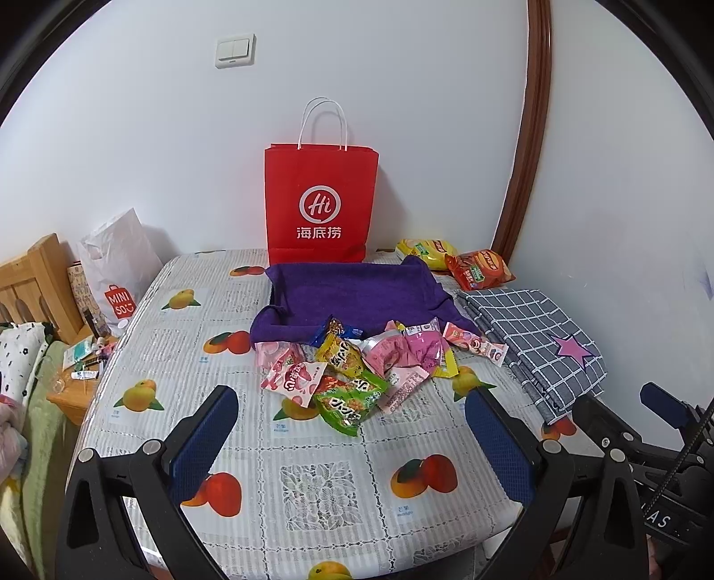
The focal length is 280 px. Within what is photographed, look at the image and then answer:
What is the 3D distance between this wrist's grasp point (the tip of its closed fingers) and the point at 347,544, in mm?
208

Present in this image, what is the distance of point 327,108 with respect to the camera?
499 millimetres

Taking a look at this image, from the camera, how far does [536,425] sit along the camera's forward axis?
0.318 meters

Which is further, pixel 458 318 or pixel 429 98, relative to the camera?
pixel 429 98

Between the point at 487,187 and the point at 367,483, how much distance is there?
80.4 cm

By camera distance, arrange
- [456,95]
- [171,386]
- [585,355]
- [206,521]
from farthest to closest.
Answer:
[456,95] → [585,355] → [171,386] → [206,521]

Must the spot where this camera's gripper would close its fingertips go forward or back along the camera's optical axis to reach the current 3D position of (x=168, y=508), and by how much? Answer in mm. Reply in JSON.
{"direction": "back", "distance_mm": 90}

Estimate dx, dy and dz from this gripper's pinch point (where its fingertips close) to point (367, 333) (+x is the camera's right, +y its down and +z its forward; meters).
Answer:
(0.025, 0.003, 0.292)

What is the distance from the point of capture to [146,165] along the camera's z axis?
47.3 centimetres

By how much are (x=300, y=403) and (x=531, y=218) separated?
2.636 feet

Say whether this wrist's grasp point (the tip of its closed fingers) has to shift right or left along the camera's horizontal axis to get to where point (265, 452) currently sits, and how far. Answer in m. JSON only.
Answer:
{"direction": "left", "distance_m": 0.099}

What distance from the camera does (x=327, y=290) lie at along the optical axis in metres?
0.549

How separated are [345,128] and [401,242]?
325 mm

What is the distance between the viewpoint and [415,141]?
583mm

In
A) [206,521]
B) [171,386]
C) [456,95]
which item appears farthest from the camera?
[456,95]

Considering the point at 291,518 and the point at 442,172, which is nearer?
the point at 291,518

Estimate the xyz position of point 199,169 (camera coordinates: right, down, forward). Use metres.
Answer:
(-0.368, -0.338, 0.527)

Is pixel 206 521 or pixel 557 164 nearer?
pixel 206 521

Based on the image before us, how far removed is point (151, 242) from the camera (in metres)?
0.598

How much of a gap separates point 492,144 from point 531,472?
2.725 feet

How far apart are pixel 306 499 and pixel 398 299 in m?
0.409

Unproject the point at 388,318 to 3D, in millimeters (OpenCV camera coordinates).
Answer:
(67, 16, 495)

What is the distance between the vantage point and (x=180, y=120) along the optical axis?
43.2 cm

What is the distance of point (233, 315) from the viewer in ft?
1.516

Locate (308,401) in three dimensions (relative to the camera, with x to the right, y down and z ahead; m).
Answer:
(-0.055, 0.115, 0.327)

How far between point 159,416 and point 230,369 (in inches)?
5.13

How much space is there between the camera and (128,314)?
1.768ft
